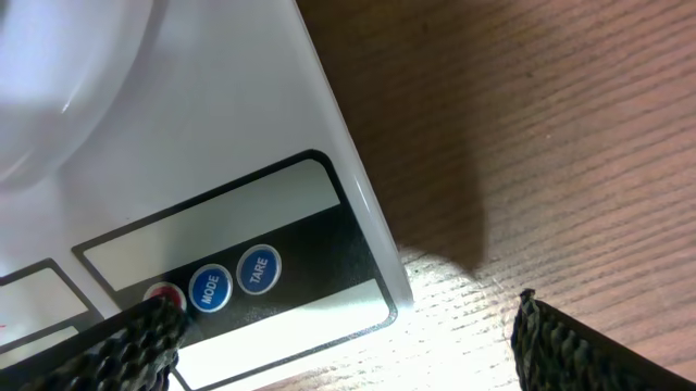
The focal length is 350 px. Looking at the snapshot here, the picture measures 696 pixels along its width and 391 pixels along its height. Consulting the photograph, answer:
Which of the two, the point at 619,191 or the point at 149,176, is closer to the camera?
the point at 149,176

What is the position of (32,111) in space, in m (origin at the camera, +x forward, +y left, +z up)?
(0.068, 0.062, 0.016)

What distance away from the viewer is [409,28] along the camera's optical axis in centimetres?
9.6

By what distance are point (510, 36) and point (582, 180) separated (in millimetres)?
49

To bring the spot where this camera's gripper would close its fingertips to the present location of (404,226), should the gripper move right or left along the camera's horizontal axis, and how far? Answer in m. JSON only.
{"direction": "right", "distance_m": 0.017}

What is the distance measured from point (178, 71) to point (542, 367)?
11.0 cm

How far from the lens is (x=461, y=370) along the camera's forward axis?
12.3cm

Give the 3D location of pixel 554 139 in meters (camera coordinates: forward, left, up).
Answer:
(0.105, -0.061, 0.017)

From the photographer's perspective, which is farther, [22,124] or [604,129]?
[604,129]

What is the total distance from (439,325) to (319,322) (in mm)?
44

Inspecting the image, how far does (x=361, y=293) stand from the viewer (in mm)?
95

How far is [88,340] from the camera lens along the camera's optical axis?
68 millimetres

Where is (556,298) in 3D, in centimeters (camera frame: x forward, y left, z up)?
(11.7, -6.8, -3.4)

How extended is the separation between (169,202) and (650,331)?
0.158 metres

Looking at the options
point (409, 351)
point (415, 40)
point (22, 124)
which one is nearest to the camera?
point (22, 124)

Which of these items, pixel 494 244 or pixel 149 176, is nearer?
pixel 149 176

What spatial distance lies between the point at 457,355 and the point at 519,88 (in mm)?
89

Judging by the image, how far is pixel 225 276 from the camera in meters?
0.091

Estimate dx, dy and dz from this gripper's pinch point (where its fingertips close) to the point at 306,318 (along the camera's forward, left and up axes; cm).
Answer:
(0.2, 1.1, 0.0)

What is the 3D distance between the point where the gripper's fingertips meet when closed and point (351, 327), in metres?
0.005

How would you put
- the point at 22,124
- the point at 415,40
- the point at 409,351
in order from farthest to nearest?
the point at 409,351 > the point at 415,40 > the point at 22,124

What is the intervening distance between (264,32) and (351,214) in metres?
0.045

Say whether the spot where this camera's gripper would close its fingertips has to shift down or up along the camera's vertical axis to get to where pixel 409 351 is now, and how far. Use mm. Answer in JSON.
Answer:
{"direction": "down", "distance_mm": 20}

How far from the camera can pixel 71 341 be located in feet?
0.219

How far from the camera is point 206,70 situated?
76 mm

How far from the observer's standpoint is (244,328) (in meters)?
0.097

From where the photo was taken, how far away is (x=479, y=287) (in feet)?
0.378
